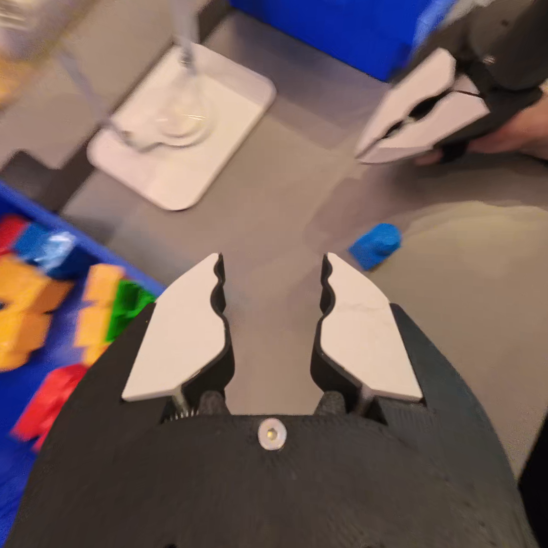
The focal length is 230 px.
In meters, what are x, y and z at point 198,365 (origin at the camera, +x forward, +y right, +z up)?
(0.067, -0.022, -0.026)

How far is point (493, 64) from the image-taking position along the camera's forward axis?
169 millimetres

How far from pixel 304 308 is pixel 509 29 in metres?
0.268

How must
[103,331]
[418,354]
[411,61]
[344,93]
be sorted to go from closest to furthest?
[418,354] → [411,61] → [103,331] → [344,93]

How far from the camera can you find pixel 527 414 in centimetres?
22.5

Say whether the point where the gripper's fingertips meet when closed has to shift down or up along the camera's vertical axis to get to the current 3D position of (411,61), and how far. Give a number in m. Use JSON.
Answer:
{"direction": "up", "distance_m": 0.165}

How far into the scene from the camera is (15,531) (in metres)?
0.040

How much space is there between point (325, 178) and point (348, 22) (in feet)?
0.586

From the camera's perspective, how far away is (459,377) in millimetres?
64

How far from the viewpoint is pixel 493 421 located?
8.89 inches

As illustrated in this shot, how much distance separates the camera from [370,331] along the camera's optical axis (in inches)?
3.07

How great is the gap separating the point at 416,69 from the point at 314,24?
0.195 meters

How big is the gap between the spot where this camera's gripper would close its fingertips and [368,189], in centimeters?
20.1

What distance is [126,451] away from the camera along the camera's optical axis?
0.153ft

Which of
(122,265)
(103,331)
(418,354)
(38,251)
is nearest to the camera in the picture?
(418,354)

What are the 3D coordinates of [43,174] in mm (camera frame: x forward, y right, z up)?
(307, -308, 133)

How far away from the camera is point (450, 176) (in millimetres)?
276

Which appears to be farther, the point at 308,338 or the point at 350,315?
the point at 308,338

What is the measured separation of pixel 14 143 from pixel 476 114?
1.770 ft

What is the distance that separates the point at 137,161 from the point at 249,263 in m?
0.202

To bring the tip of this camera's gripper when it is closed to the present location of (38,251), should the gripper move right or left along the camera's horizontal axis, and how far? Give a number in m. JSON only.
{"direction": "left", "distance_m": 0.255}

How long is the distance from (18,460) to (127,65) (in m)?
0.486

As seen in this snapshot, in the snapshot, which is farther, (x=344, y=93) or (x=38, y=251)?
(x=344, y=93)

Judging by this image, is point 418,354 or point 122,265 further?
point 122,265

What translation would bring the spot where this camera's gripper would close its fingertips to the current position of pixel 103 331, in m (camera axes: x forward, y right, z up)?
(0.086, -0.169, -0.067)

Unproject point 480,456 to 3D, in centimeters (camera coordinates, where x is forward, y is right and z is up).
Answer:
(4.9, 4.4, -3.9)

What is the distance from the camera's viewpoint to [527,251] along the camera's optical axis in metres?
0.255
